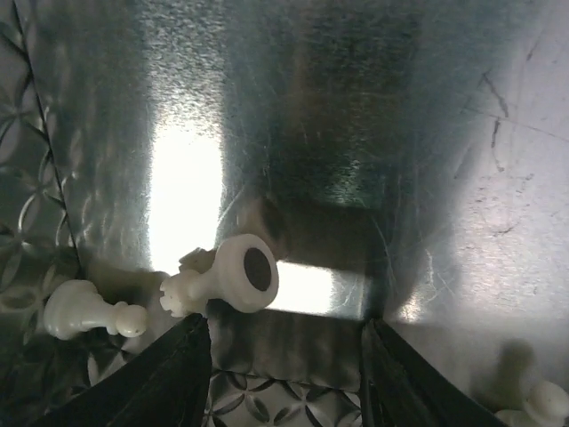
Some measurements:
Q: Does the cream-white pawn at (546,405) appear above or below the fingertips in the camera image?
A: Below
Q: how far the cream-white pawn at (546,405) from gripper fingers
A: About 7.1 centimeters
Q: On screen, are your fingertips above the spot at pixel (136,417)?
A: Yes
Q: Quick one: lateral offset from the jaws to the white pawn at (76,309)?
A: Left: 5.6 centimeters
